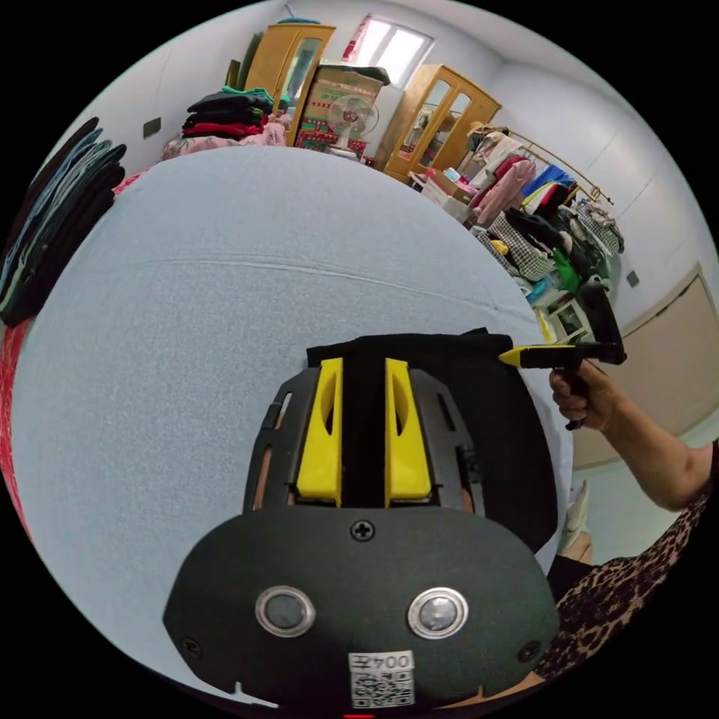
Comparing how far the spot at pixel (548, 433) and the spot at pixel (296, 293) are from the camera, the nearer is the spot at pixel (296, 293).
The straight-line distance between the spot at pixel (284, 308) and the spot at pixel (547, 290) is 170.9 centimeters.
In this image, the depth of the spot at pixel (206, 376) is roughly 14.4 centimeters.
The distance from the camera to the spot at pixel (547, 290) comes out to 109.0 centimeters.
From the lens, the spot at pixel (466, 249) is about 42.4 centimeters away.
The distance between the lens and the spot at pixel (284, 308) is 19.5 centimeters.
